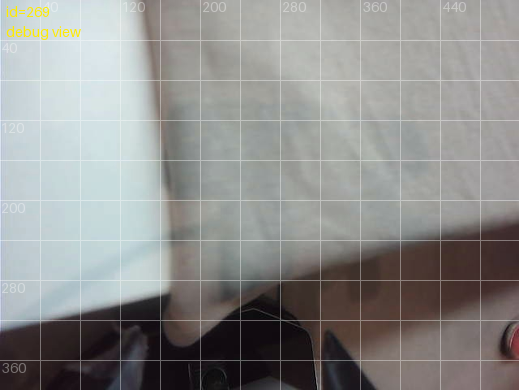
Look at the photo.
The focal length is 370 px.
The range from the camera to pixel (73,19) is 9.7 cm.
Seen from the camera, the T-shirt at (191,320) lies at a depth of 10.8 cm.
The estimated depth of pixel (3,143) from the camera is 8.8 cm.
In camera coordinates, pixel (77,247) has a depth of 9.4 cm.
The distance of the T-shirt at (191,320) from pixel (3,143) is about 6.7 cm.
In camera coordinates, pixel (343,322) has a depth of 100.5 cm.
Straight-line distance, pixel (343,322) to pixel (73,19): 102.2 cm.
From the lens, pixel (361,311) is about 103.7 cm away.
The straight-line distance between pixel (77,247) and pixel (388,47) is 13.3 cm.
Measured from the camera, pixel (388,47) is 14.9 cm away.
